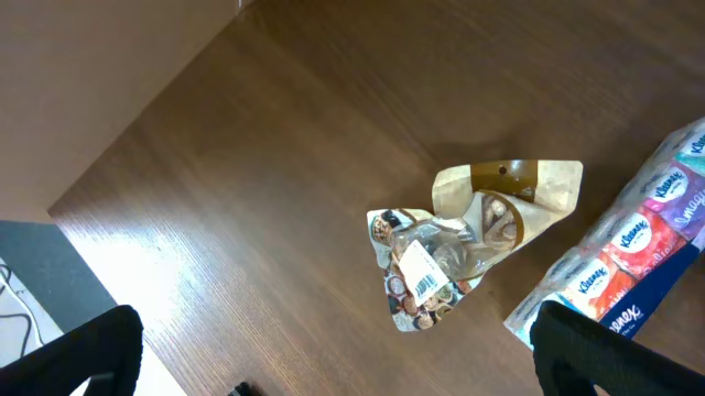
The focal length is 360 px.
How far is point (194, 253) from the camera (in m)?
0.437
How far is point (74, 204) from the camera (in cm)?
47.7
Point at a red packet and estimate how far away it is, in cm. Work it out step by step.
Pixel: (644, 242)
Edges: (621, 267), (665, 222)
Size in the image = sqrt((665 - 621)^2 + (267 - 222)^2) = 63 px
True size ≈ 5.5 cm
Depth = focal length * true size / size in the image = 360 * 5.5 / 63 = 31.4 cm
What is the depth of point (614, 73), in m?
0.401
